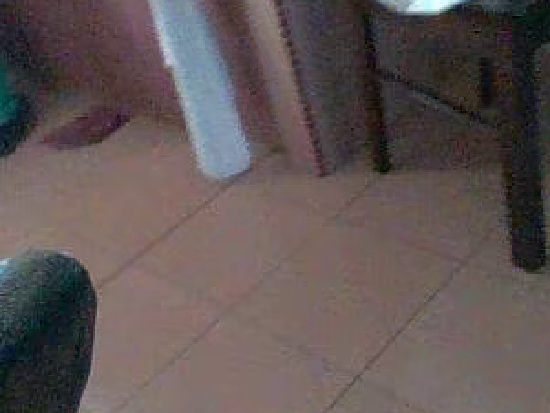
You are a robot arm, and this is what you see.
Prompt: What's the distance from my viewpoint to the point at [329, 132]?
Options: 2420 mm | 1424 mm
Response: 1424 mm

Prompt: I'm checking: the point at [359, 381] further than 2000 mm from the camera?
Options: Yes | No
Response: No

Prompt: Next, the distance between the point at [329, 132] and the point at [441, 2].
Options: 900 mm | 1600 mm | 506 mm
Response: 506 mm

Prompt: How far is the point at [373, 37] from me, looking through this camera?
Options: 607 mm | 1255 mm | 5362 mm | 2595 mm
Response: 1255 mm

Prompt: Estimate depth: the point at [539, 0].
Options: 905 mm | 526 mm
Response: 905 mm

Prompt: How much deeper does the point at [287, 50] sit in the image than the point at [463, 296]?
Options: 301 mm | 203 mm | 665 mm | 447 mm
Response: 203 mm

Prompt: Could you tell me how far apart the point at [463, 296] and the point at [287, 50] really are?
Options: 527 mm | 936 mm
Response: 527 mm

